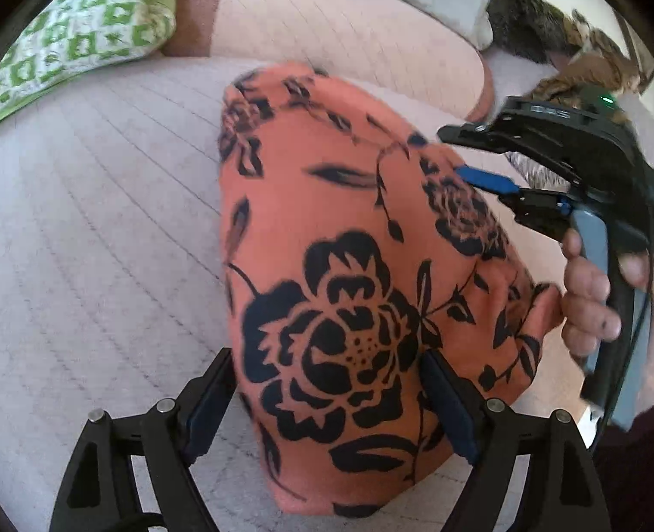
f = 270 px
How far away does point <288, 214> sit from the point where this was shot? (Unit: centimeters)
9.7 centimeters

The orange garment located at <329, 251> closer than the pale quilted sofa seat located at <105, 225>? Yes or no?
yes

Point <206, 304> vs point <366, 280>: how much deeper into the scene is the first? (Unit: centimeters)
2.6 centimeters

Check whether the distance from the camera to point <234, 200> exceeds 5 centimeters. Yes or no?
yes

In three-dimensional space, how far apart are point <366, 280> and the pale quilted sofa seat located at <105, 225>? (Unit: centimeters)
15.2 centimeters

